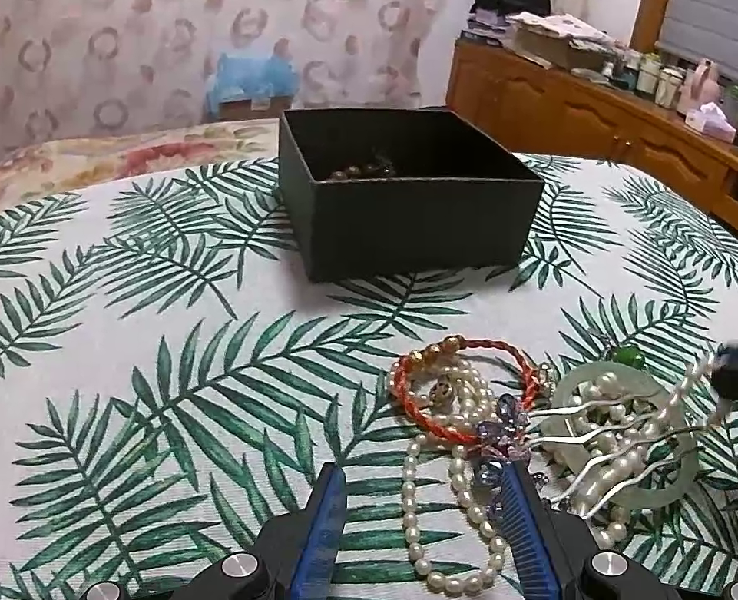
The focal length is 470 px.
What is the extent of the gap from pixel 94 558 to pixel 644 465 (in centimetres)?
20.8

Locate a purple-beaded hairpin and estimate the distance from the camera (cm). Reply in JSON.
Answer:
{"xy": [504, 442], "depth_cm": 16.3}

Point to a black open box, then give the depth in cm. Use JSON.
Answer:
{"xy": [404, 196], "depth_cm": 22.1}

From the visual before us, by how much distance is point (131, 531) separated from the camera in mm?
130

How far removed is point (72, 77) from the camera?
5.048 feet

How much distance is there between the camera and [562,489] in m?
0.15

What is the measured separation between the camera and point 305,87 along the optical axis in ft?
6.54

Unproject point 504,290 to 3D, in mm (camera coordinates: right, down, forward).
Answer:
(74, -6, 252)

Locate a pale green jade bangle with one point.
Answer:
(627, 442)

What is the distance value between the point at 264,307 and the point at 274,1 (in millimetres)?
2020

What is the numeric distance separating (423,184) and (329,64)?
2031 millimetres

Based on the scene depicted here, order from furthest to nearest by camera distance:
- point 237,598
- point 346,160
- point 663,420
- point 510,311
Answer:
point 346,160 → point 510,311 → point 663,420 → point 237,598

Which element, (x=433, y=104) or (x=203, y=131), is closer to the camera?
(x=203, y=131)

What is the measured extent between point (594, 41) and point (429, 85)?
0.91 meters

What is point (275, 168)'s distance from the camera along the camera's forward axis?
35.0 centimetres

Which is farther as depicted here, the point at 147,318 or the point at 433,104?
the point at 433,104

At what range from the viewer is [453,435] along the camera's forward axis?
16.7 centimetres

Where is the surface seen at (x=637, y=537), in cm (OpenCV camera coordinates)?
(9.7, 8.6, 13.7)

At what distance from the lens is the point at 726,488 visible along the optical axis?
15.3 cm

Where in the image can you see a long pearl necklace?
(450, 526)

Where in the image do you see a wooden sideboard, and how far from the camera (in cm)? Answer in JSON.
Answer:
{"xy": [657, 142], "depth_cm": 121.5}

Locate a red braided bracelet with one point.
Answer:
[465, 388]

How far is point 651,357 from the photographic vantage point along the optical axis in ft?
0.71
